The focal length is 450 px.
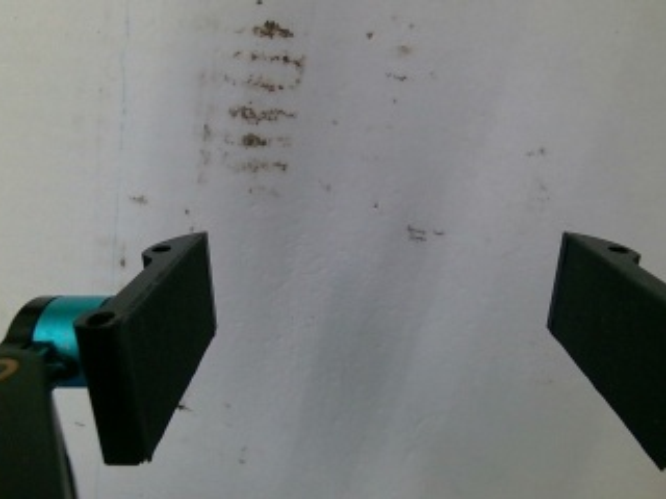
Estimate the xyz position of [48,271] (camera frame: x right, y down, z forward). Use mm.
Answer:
(-138, 11, 221)

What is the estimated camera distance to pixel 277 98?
19.1 cm

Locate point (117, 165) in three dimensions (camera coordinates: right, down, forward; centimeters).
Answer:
(-9.7, -3.8, 20.6)

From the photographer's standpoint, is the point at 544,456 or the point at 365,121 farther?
the point at 544,456

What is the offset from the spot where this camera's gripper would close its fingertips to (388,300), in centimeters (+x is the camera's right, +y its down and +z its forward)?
(1.3, 1.5, 9.0)

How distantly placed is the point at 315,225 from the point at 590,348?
128 millimetres

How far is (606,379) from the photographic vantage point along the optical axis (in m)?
0.087

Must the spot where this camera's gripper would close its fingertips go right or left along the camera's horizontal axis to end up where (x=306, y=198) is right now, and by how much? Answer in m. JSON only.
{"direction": "left", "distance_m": 0.024}

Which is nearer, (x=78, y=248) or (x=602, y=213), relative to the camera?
(x=602, y=213)

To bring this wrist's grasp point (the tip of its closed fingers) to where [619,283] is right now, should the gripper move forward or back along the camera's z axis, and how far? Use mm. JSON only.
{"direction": "back", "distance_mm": 29}

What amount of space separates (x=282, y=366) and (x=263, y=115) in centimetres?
11.6

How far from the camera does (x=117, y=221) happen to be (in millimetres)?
211

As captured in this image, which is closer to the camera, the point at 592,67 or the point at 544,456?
the point at 592,67

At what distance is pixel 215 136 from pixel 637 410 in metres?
0.177

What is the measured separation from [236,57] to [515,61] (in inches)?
4.47

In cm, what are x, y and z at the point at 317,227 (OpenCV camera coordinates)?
(-0.7, -1.0, 20.0)

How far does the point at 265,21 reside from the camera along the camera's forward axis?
185 millimetres

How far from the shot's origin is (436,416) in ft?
0.696

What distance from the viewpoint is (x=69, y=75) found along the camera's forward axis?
0.656ft

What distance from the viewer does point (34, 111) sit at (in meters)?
0.205

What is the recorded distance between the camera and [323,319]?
0.209 metres

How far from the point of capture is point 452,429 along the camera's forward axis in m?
0.213

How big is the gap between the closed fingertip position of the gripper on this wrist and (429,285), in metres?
0.092

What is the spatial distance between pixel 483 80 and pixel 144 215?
0.159 meters

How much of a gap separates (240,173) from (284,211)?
2.5 centimetres
